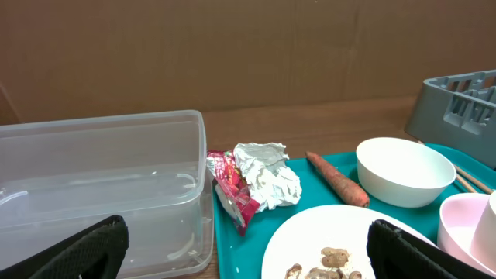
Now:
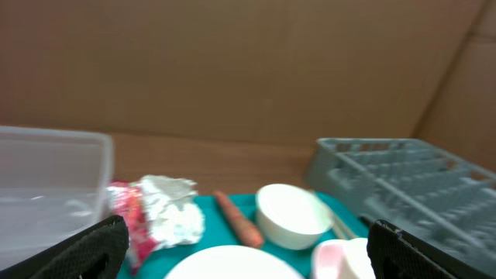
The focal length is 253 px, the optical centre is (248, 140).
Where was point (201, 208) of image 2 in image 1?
[295, 170]
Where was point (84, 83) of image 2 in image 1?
[170, 70]
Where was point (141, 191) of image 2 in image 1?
[235, 159]
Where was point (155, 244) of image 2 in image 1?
[257, 206]
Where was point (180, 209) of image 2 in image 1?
[275, 173]
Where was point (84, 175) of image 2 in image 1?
[185, 150]
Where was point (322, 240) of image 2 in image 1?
[444, 195]
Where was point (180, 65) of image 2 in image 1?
[252, 32]
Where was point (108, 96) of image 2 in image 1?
[192, 78]
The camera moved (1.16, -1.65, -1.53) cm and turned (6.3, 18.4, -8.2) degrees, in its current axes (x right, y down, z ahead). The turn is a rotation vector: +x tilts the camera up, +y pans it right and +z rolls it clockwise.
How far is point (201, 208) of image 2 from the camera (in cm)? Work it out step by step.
Match in image 1: (295, 170)
Lens distortion: small
Corrected for the turn = (295, 170) rotated by (-6.3, -18.4, 8.2) degrees = (206, 199)
Parallax in y = 199 - 208 = -9 px, too small to triangulate
Depth by eye ≈ 40.5 cm
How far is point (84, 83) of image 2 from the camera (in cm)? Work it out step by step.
Match in image 1: (170, 70)
Lens distortion: small
Corrected for the turn = (170, 70) rotated by (-6.3, -18.4, 8.2) degrees = (83, 73)
Parallax in y = 73 - 83 = -10 px
Pixels from centre = 73 - 140 = -67 px
Depth = (focal length × move down - pixels from centre × move ahead) / parallax = (253 × (-1.65) - (-67) × (-1.53)) / (-10) = (-417.45 - 102.51) / (-10) = -519.96 / (-10) = 52.0 cm
